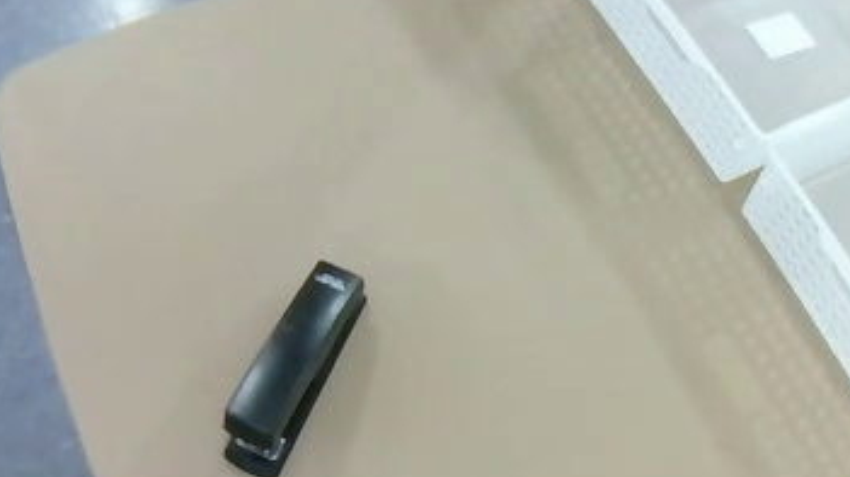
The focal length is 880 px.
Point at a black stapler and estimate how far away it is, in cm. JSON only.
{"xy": [272, 403], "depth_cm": 42.0}
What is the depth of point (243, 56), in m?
0.57
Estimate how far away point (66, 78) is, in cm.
54.0
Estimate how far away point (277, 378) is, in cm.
42.8
